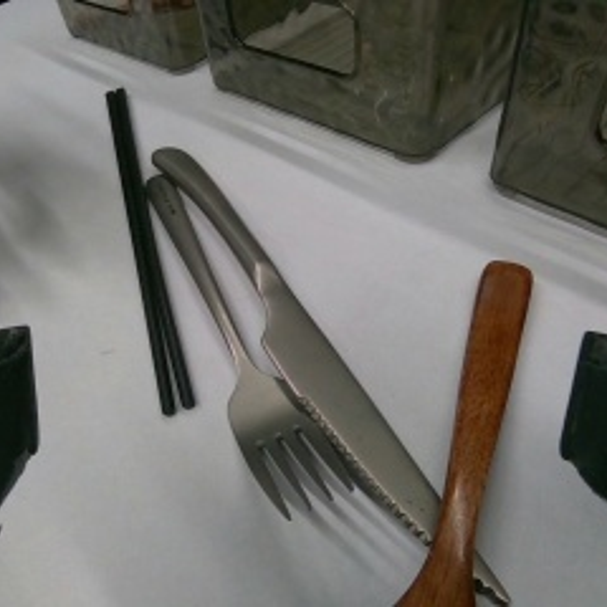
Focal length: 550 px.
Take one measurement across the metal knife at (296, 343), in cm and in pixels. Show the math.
True size ≈ 1.8 cm
Opposite edges: (274, 360), (317, 329)
Size in the image = √((317 - 274)² + (360 - 329)²) = 53 px
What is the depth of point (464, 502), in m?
0.135
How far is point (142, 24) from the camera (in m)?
0.340
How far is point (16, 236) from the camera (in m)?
0.263
